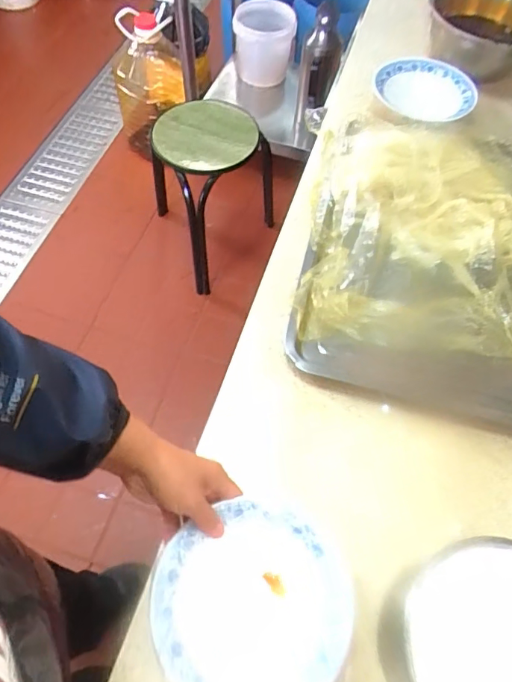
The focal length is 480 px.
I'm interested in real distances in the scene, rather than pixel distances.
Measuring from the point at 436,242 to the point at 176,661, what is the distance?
0.56 metres

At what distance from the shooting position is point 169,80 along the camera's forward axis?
5.825ft

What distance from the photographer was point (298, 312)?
1.937ft

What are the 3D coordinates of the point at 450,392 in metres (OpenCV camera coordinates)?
(0.227, 0.060, 0.565)

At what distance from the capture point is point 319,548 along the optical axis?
0.44 m

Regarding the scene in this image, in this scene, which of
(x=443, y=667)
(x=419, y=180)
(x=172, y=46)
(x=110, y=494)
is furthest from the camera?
(x=172, y=46)

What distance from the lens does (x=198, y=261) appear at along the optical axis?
1553 mm

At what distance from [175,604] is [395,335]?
1.240ft

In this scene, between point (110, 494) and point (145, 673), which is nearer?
point (145, 673)

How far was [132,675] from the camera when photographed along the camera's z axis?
41.4 centimetres

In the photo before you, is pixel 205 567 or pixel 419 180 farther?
pixel 419 180

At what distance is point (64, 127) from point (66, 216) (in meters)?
0.47

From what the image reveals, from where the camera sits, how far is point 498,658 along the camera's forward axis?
1.159 feet

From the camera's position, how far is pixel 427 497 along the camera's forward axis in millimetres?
515

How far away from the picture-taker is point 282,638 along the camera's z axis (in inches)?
15.97

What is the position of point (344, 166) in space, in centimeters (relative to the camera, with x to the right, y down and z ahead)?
(12.6, -24.9, 69.0)

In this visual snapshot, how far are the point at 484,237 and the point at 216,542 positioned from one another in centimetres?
50.4

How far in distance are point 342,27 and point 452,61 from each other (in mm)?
636

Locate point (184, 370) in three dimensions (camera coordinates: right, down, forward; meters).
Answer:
(-0.242, 0.100, 1.647)

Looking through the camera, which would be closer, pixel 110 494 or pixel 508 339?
pixel 508 339

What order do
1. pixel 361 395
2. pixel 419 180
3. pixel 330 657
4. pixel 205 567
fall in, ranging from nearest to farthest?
pixel 330 657 → pixel 205 567 → pixel 361 395 → pixel 419 180

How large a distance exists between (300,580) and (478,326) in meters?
0.37

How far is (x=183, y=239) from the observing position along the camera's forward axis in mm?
1581
